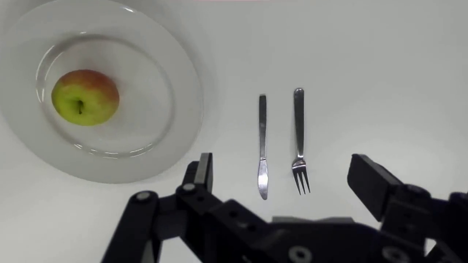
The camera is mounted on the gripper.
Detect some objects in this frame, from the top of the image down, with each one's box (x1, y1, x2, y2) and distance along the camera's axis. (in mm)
white plate: [0, 0, 203, 183]; 367 mm
red and green apple: [52, 69, 120, 126]; 280 mm
silver fork: [292, 88, 310, 195]; 435 mm
silver knife: [258, 95, 268, 200]; 436 mm

